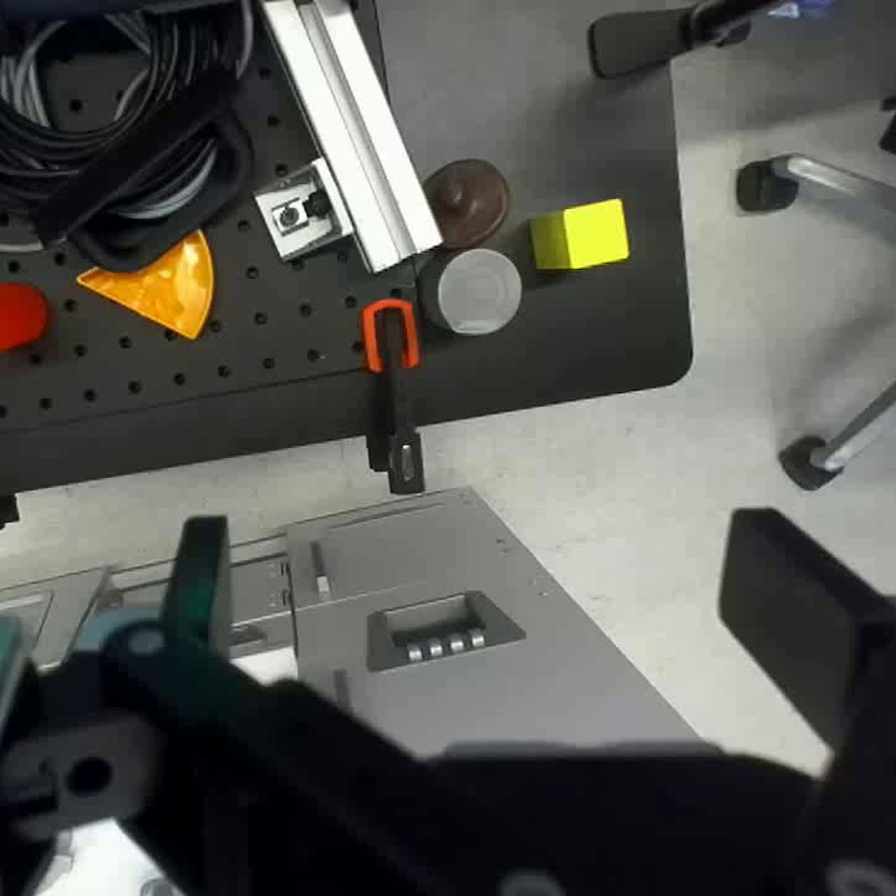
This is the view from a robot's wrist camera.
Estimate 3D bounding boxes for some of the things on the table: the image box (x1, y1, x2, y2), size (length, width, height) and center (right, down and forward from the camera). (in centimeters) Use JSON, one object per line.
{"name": "yellow cube", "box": [530, 199, 630, 270], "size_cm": [3.9, 3.1, 4.7], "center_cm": [6.6, -11.4, 50.3]}
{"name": "brown round lid", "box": [424, 159, 510, 250], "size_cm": [4.3, 4.1, 1.8], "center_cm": [1.0, -13.3, 50.1]}

